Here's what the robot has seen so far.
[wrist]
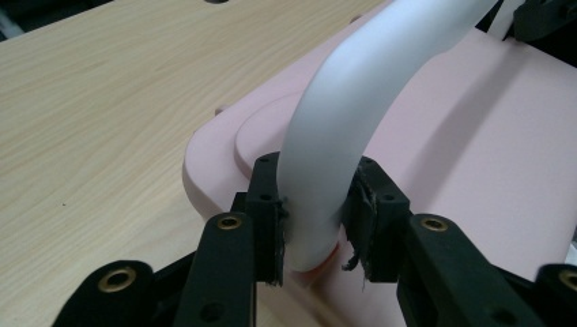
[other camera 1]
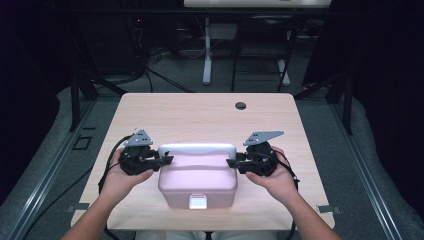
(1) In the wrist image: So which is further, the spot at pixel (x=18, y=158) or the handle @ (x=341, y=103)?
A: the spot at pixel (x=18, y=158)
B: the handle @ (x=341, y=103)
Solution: A
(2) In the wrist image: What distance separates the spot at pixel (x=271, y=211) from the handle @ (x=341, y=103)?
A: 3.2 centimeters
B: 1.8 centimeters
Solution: A
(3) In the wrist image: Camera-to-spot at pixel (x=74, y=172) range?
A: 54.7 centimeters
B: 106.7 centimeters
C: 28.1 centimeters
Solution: C
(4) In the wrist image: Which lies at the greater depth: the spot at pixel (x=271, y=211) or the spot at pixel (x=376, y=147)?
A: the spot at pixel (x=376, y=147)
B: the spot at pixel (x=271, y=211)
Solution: A
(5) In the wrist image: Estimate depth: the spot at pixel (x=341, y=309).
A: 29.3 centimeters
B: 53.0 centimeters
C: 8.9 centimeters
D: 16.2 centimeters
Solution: C
